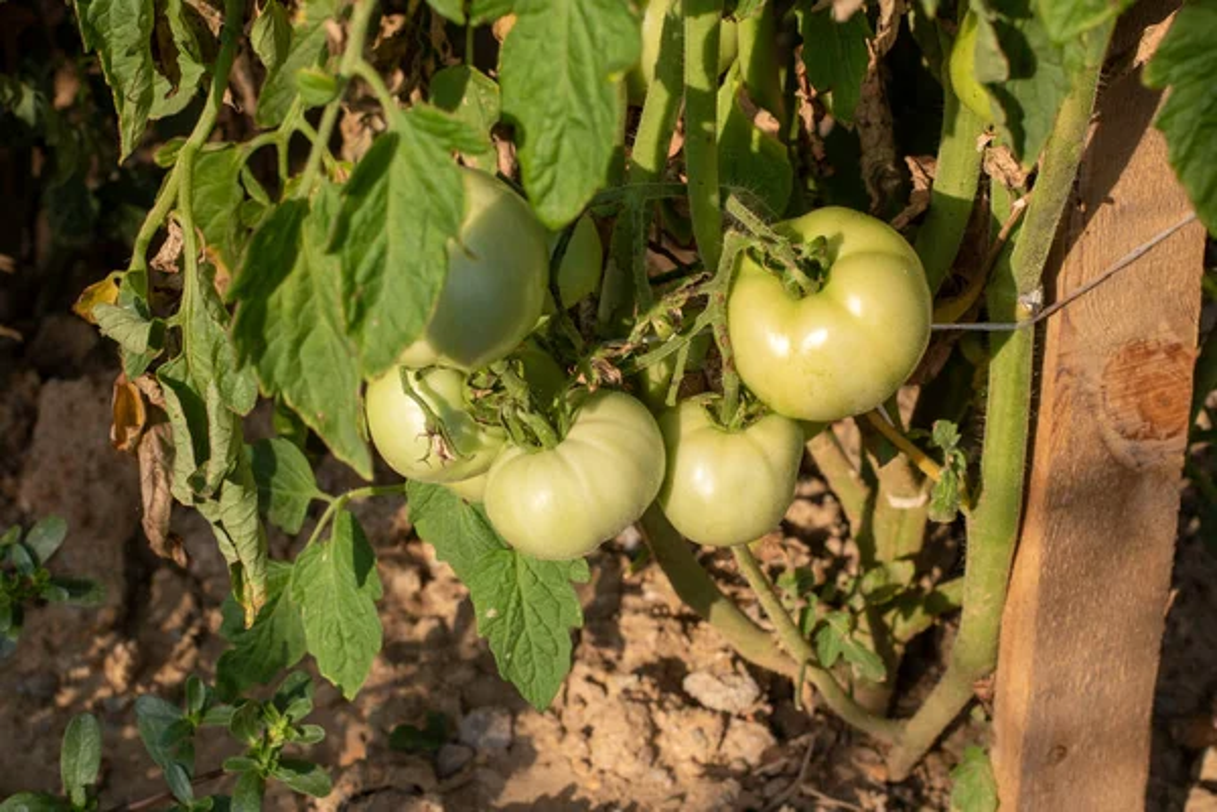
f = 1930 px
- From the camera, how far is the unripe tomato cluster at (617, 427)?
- 71.0 cm
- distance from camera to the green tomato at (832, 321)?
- 68.6 cm
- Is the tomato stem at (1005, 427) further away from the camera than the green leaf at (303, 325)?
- yes
